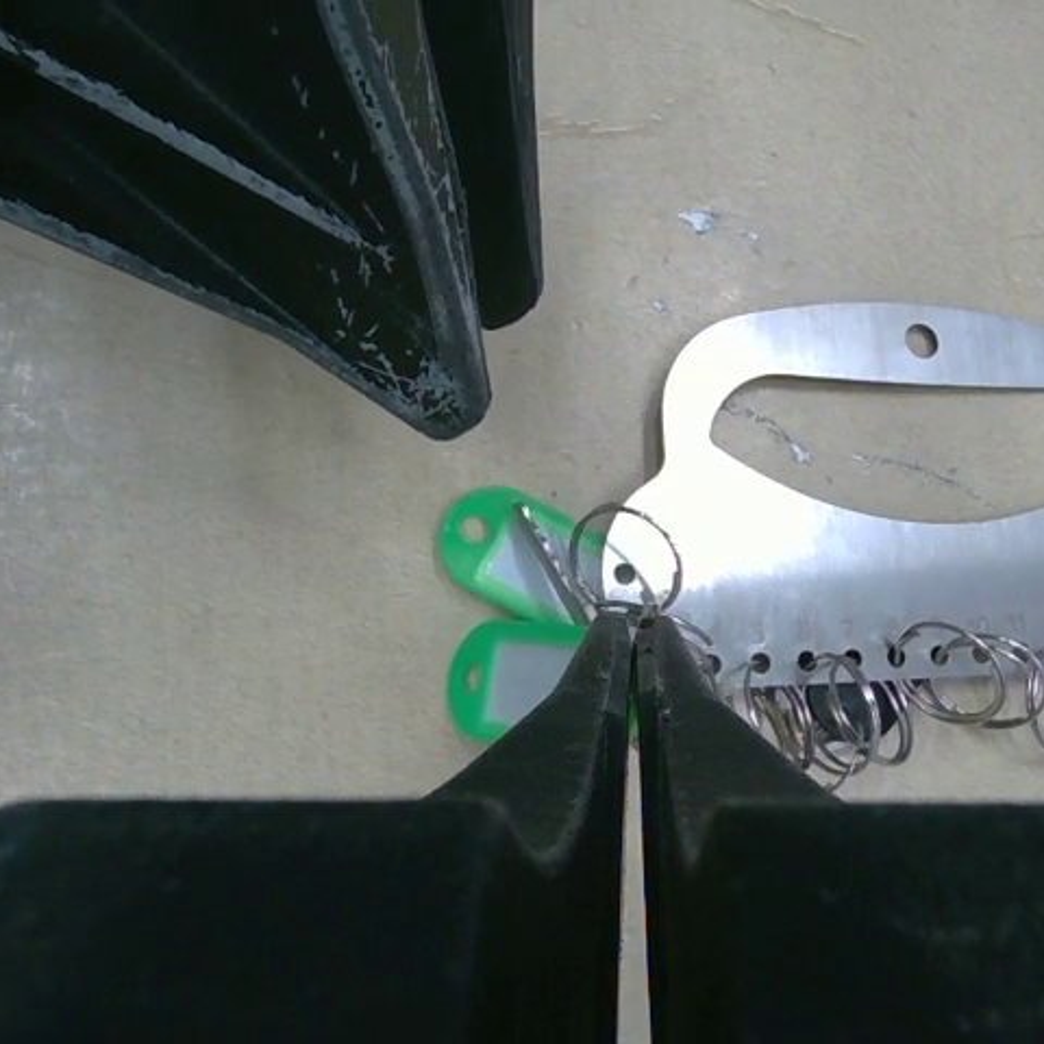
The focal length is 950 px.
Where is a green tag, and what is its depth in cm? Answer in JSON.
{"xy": [514, 653], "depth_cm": 18.2}
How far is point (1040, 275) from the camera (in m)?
0.22
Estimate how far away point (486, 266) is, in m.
0.15
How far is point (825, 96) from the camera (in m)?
0.22
